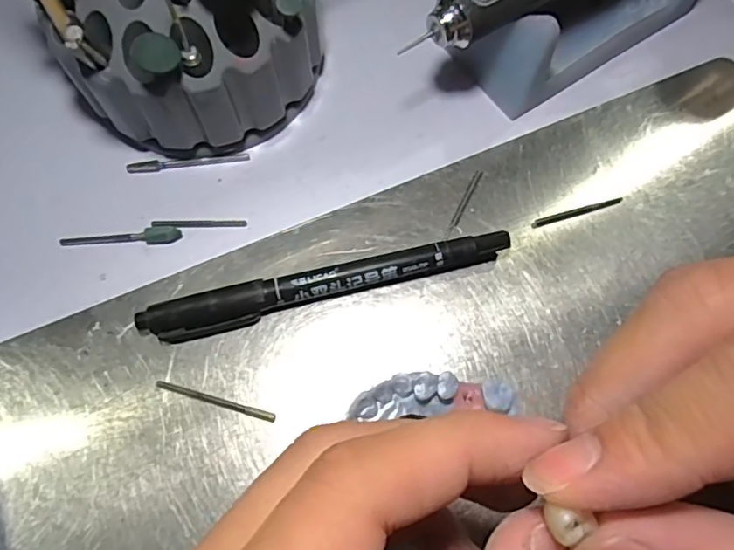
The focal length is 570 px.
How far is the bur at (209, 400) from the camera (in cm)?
19.8
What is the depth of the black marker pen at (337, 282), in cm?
20.9
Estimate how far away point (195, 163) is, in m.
0.231
